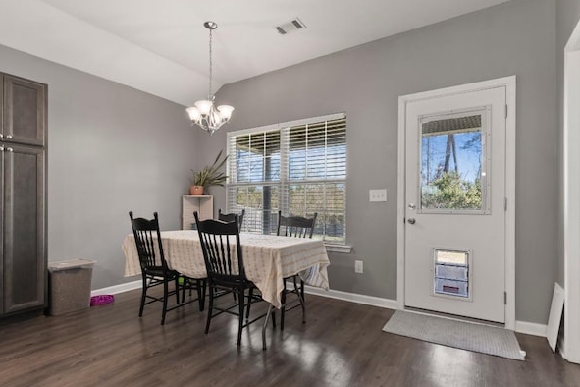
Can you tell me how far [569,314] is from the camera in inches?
87.2

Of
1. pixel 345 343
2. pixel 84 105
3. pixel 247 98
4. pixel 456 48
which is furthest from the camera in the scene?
pixel 247 98

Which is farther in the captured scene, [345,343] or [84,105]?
[84,105]

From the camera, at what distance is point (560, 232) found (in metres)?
2.50

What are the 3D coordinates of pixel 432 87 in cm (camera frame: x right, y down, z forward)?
(141, -105, 320)

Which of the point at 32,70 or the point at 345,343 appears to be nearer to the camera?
the point at 345,343

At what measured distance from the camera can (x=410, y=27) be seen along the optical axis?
3294mm

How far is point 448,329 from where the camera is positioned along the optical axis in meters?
2.79

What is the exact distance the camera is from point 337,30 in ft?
11.1

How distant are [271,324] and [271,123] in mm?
2575

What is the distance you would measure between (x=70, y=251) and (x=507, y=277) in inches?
175

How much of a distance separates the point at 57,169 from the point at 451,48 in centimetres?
425

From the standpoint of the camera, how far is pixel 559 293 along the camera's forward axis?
2.44 meters

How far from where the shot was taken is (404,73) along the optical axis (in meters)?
3.37

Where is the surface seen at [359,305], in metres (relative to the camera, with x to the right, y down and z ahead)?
(0.75, 1.21, 3.43)

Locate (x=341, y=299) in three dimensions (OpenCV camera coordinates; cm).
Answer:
(58, 121, 365)

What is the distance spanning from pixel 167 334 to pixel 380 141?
2781mm

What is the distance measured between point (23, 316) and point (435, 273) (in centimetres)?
396

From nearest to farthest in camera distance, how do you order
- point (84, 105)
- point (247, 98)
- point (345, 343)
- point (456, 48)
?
point (345, 343)
point (456, 48)
point (84, 105)
point (247, 98)

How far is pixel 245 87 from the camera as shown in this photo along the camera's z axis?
461 cm

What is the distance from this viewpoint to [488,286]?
9.47 feet

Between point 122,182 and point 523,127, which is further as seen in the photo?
point 122,182

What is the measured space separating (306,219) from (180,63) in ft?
8.80
